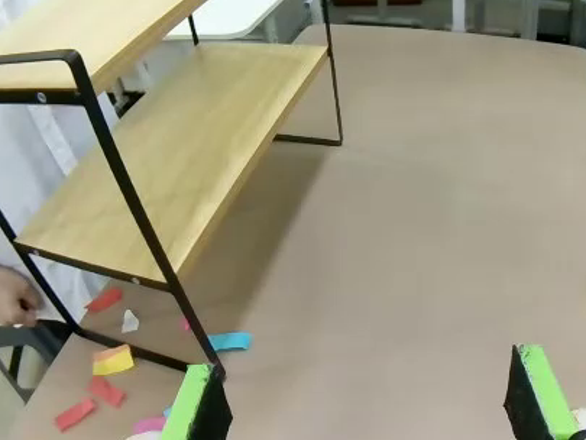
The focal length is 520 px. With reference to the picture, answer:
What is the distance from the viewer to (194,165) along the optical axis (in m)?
0.52

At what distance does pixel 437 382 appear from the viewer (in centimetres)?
47.7

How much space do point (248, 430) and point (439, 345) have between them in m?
0.21

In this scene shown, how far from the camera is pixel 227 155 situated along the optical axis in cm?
51.8

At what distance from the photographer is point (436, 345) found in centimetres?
50.7

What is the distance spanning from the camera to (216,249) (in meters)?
0.66

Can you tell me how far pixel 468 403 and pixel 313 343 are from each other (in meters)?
0.17

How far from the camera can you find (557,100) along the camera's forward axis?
773mm

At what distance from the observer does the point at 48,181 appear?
2.394 ft

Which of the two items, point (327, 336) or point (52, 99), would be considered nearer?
point (52, 99)

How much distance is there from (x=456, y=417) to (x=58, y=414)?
416mm

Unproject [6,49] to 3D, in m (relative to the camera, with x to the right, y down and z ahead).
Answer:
(-0.236, -0.136, 0.370)

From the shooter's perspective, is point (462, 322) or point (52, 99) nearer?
point (52, 99)

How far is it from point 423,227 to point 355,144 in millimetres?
197

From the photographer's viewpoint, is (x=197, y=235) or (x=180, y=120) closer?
(x=197, y=235)

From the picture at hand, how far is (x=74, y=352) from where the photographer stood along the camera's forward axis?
0.57 meters

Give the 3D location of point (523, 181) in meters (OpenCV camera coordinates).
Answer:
(0.305, -0.051, 0.652)
